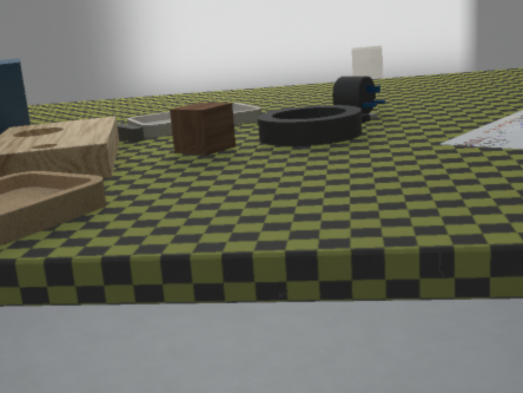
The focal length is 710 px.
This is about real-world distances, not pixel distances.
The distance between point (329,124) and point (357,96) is 15.1 cm.
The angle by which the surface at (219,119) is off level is 90°.
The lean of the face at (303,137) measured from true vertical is 0°.
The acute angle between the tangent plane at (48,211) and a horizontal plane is 90°.
